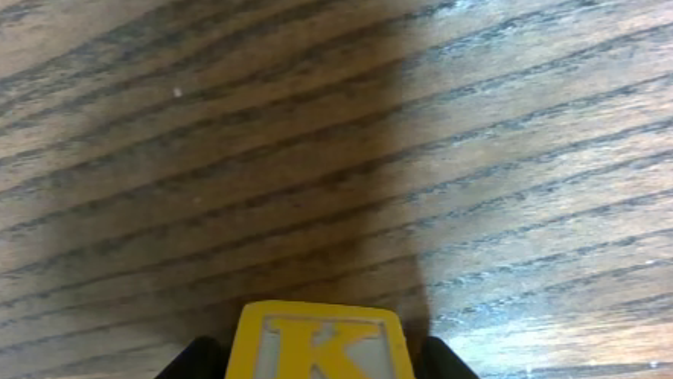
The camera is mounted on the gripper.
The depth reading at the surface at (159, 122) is 83 mm.
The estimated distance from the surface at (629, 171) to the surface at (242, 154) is 66 mm.
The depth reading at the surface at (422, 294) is 95 mm.
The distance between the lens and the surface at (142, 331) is 97 mm.
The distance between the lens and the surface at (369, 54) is 80 mm.
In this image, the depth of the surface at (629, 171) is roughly 87 mm.
